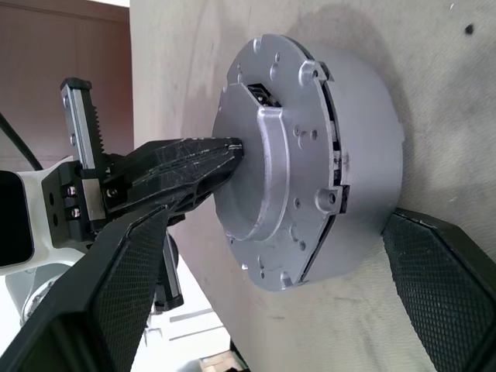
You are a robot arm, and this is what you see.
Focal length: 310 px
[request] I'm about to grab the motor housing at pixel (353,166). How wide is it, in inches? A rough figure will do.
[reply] About 2 in
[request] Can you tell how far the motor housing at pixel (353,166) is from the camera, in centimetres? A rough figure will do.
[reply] About 8 cm
